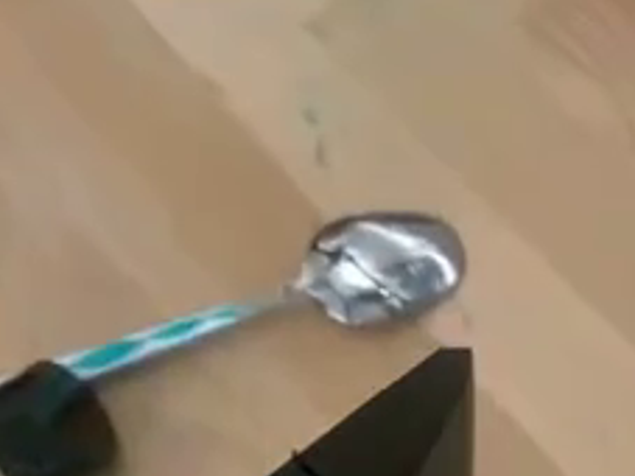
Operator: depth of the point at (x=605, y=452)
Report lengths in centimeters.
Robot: 28.4 cm
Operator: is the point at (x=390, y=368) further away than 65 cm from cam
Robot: no
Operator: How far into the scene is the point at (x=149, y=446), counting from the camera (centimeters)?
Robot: 34.7 cm
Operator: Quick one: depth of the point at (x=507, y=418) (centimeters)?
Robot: 30.0 cm
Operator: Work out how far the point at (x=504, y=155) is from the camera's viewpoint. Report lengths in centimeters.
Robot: 33.8 cm
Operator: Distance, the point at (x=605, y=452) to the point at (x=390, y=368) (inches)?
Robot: 3.2 in
